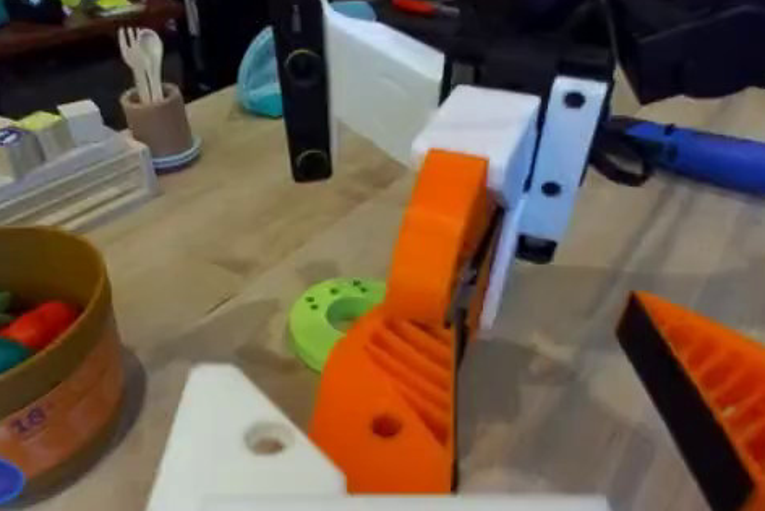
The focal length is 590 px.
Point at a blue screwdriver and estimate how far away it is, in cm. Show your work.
Pixel: (747, 167)
Edges: (711, 182), (720, 135)
Apparent size = √((720 - 711)² + (182 - 135)²) = 48 px
Actual size ≈ 4.3 cm
Distance from the camera = focal length · actual size / apparent size = 590 · 4.3 / 48 = 52.9 cm
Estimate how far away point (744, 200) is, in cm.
55.7
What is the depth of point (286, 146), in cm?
64.5
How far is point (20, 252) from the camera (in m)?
0.355
